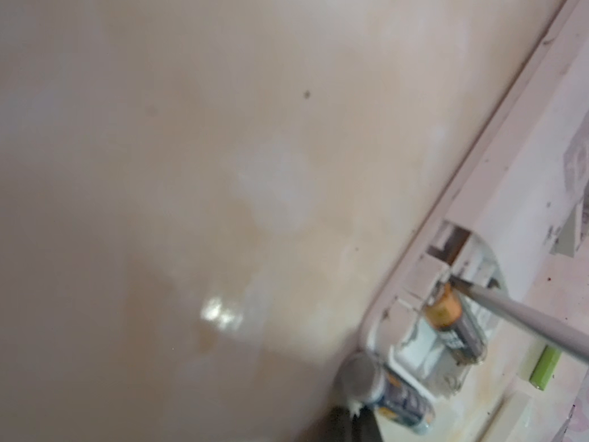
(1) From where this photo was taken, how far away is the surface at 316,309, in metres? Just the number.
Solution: 0.077
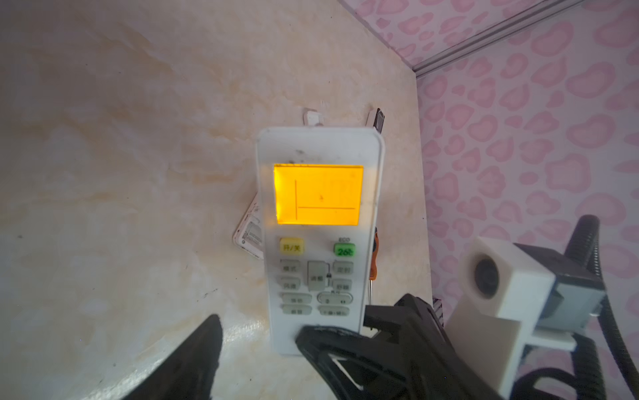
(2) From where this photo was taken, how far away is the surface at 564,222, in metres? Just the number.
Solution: 0.555
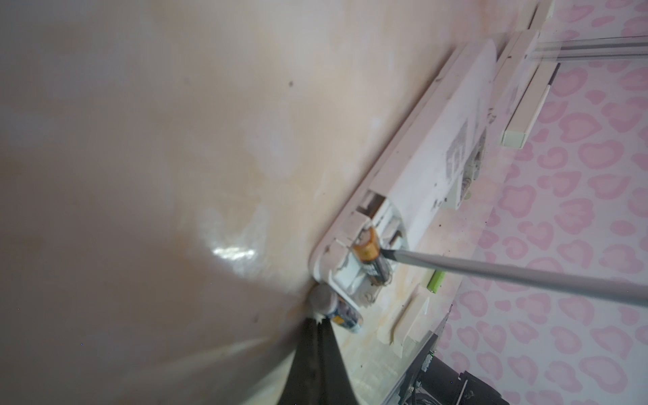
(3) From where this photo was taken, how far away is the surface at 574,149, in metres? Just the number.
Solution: 0.591
